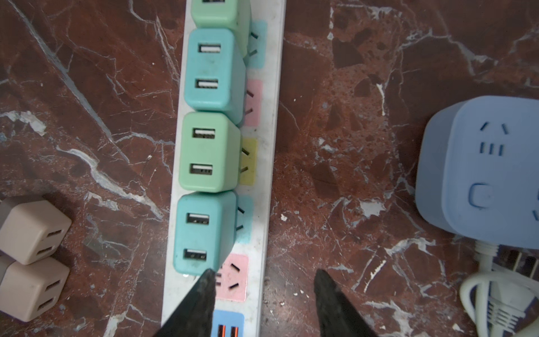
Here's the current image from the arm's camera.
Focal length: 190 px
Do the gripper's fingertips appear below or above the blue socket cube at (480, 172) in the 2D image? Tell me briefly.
In the 2D image, the gripper's fingertips are below the blue socket cube at (480, 172).

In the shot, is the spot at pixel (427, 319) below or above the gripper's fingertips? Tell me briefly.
The spot at pixel (427, 319) appears below the gripper's fingertips in the shot.

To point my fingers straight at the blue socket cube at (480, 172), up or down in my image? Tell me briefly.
Up from the camera's view.

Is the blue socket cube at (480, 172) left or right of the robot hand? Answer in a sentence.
That's right.

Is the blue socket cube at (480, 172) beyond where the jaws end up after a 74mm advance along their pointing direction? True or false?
false

